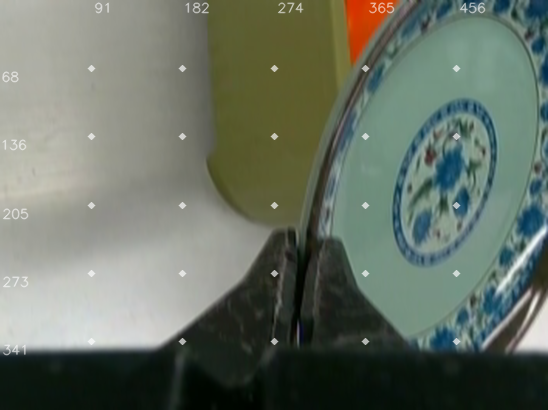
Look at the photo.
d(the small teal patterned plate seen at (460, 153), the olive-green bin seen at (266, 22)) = 166 mm
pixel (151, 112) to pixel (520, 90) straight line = 252 mm
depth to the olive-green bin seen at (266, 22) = 321 mm
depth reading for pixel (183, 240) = 395 mm
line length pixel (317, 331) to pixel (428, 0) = 96 mm
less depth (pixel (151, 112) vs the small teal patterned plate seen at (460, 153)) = the small teal patterned plate seen at (460, 153)
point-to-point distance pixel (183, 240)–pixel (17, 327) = 106 mm
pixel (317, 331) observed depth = 88 mm
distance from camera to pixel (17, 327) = 336 mm
